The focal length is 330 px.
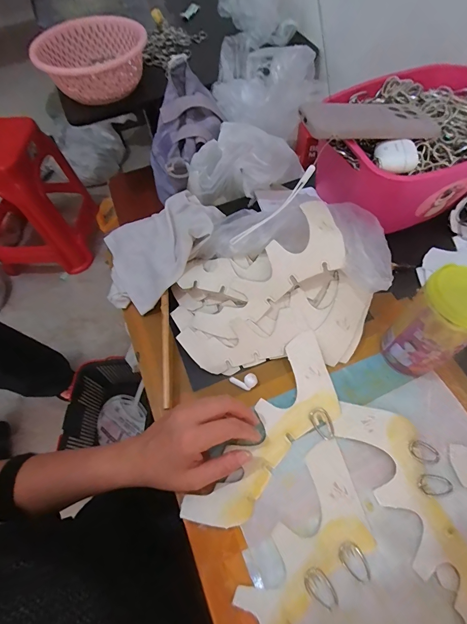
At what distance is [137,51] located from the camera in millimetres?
664

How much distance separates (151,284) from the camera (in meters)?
0.434

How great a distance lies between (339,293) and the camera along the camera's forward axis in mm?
394

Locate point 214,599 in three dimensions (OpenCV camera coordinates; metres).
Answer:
(-0.017, 0.255, 0.291)

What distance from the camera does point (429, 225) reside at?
49.3 centimetres

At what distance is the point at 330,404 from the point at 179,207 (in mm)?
334

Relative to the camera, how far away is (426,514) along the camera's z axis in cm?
31.3

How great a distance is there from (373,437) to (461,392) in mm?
122

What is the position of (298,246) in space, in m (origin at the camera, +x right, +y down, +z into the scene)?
(0.081, -0.082, 0.411)

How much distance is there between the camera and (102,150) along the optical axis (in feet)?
5.274

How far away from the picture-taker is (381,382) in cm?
38.4

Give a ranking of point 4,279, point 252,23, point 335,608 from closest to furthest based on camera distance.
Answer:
point 335,608, point 252,23, point 4,279

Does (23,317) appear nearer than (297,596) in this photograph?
No

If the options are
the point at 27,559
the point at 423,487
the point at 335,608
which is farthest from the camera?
the point at 423,487

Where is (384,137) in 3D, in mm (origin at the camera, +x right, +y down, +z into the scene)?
(182, -210, 395)

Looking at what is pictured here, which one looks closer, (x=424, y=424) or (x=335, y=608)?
(x=335, y=608)

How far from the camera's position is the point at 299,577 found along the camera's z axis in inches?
11.62

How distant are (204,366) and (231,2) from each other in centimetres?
94.4

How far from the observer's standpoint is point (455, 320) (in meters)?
0.280

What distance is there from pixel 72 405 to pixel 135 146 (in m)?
1.376

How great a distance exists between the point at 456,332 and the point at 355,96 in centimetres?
37.9

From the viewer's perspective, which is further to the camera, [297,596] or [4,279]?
[4,279]

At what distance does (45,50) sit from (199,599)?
996mm
